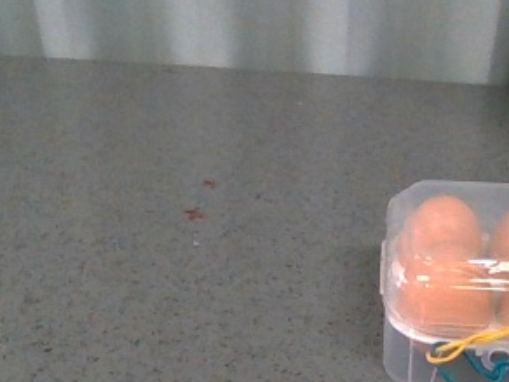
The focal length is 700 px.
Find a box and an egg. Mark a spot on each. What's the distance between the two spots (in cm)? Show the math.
Box: at (497, 285), depth ~ 29.5 cm
Egg: at (443, 227), depth ~ 33.4 cm
Offset in the image plane ~ 3.2 cm
Depth offset = 33.4 - 29.5 = 3.9 cm
Total distance = sqrt(offset in the image plane**2 + depth offset**2) = sqrt(3.2**2 + 3.9**2) = 5.0 cm
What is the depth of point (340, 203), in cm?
48.0
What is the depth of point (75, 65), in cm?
74.2
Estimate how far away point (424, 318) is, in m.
0.304
